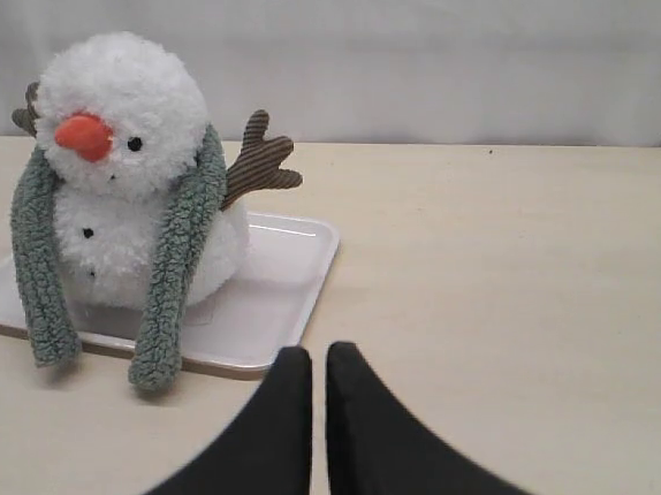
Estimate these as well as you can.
Prompt: To get to the white plush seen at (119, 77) in this view, which way must the tray seen at (236, 330) slide, left or right?
Response: left

Prompt: If the tray seen at (236, 330) were picked up and set down at the plush snowman, which way would it have moved across the image: left or right?
Response: left

Prompt: Check this for me: is the white plush narrower than 0.2 metres? Write 1 for yes and 0 for no.
Response: 1

Prompt: vertically in the picture, does the plush snowman go down or up to reach the white plush?
Response: up

Prompt: Tell me whether the plush snowman needs to go down or up in the image to reach the tray seen at (236, 330).
Response: down

